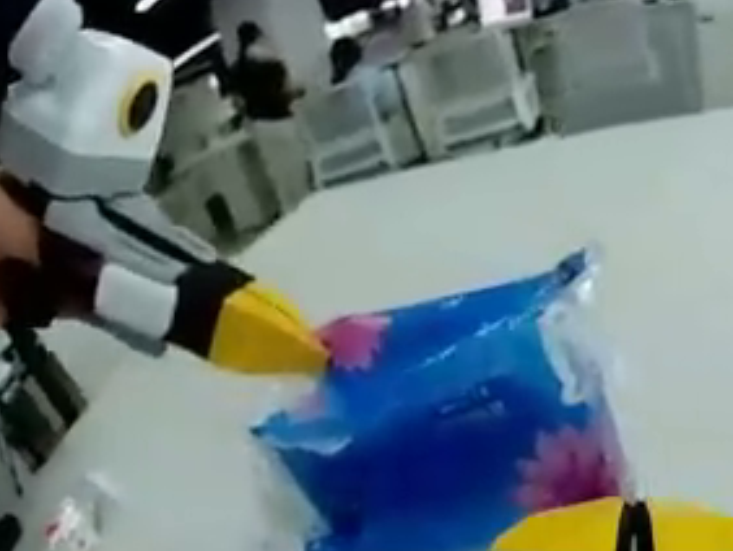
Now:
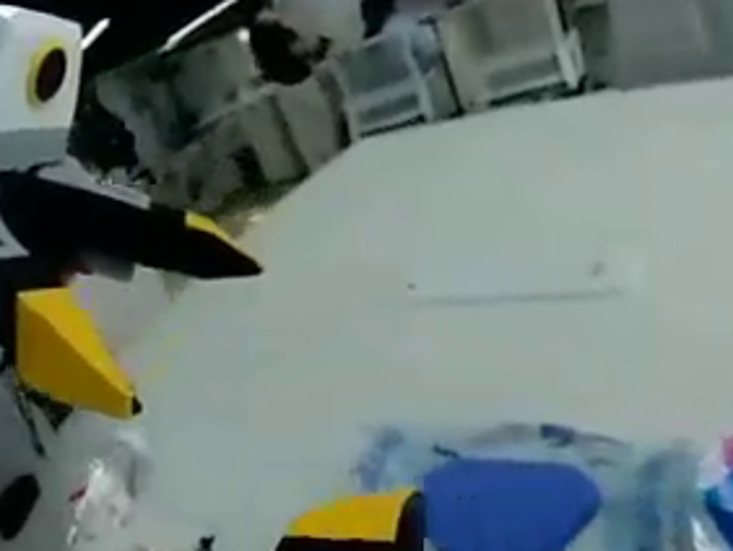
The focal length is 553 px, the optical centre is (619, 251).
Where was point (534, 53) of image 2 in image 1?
[491, 96]
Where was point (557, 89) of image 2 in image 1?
[514, 132]
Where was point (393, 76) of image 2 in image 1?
[355, 125]
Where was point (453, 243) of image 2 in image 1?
[379, 299]
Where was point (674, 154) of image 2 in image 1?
[587, 205]
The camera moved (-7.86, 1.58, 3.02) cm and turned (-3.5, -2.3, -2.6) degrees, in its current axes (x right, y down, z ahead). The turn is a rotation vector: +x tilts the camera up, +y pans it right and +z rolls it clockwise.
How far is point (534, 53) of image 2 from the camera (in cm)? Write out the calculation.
Match in image 1: (491, 96)
Lens distortion: too large to triangulate
Depth by eye ≈ 251.3 cm
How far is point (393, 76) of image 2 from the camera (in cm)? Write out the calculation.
Match in image 1: (355, 125)
Lens distortion: too large to triangulate
Depth by eye ≈ 274.3 cm
